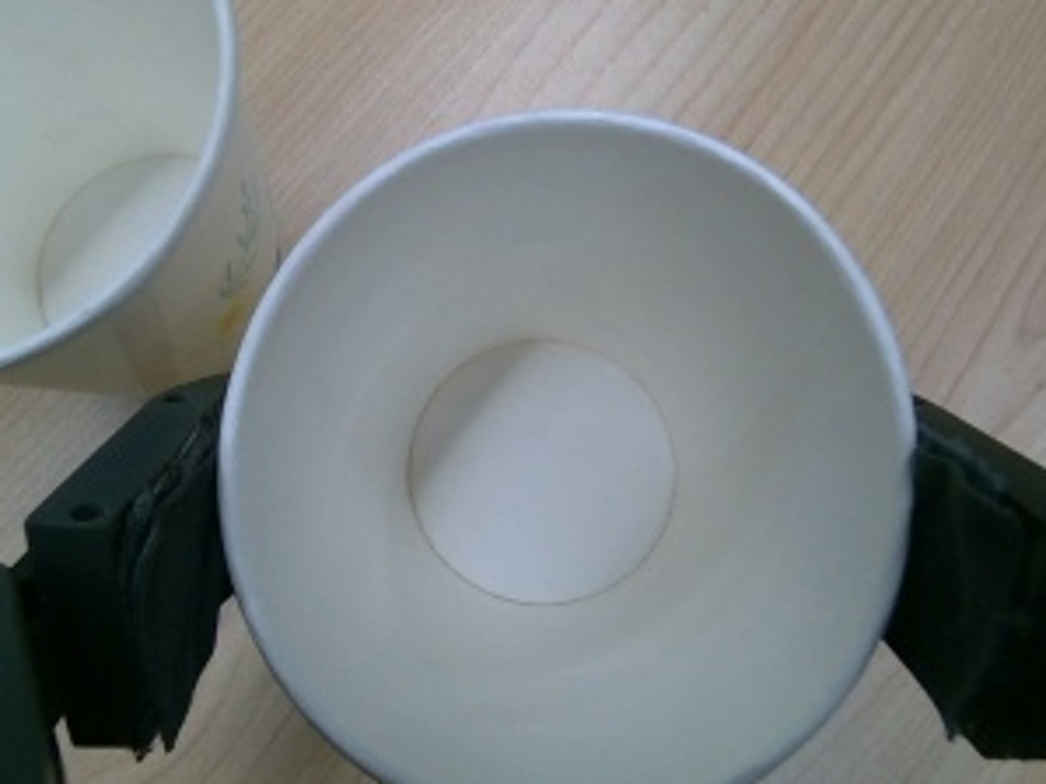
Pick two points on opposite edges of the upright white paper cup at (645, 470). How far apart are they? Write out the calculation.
Real size ≈ 7.2 cm
Opposite edges: (222, 470), (907, 470)
Size in pixels = 907 - 222 = 685 px
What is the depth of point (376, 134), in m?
0.169
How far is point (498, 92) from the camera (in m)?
0.171
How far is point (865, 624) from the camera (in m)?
0.078
